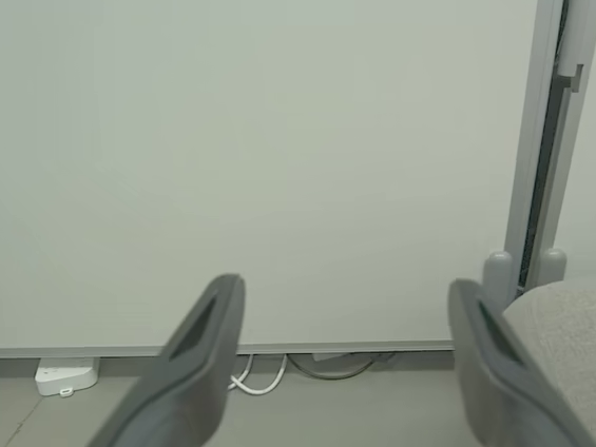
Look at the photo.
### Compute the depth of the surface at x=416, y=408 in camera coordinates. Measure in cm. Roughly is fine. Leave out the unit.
78

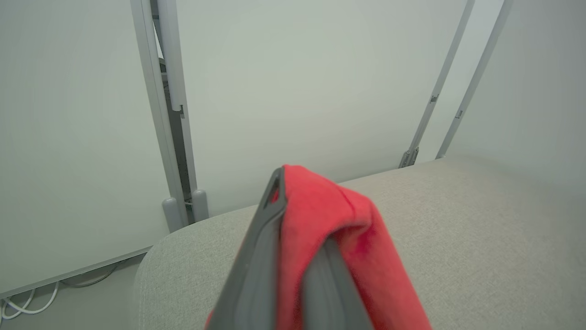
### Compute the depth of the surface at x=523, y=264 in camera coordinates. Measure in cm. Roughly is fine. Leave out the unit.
37

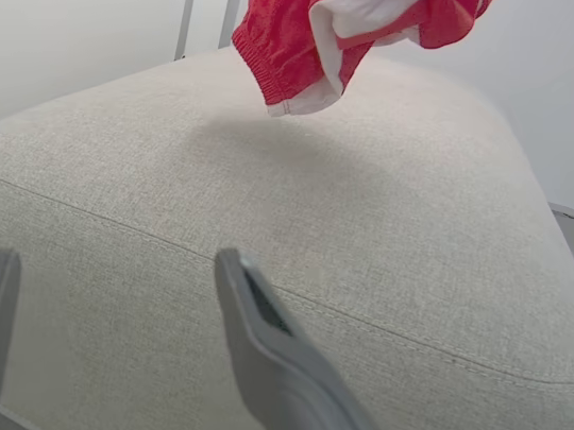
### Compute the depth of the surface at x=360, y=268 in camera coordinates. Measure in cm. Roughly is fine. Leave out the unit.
37

